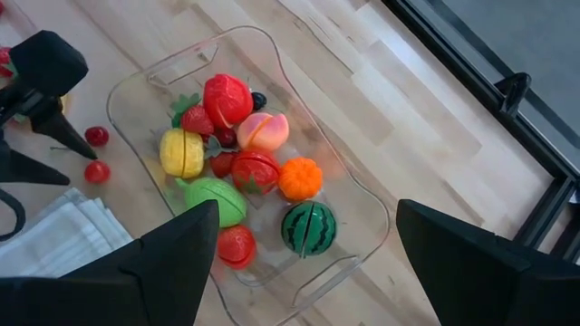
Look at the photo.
Input: In gripper-forward terms, how far away is the tupperware from the tips? Tell me briefly.
Output: Around 7 inches to go.
Input: What's the range from the camera to the strawberry @ (196, 122)? Tell me briefly.
Output: Its depth is about 13 inches.
Input: In the robot's wrist image, does the tool tip move up or down to aim at the striped watermelon? Tell me briefly.
Output: It has to go down to point at the striped watermelon.
Input: do i go right to grab the strawberry @ (196, 122)? Reply YES or NO.
Output: NO
Input: Teleop check — nudging the hand 4 inches forward, would it still be short of the striped watermelon? Reply YES or NO.
Output: YES
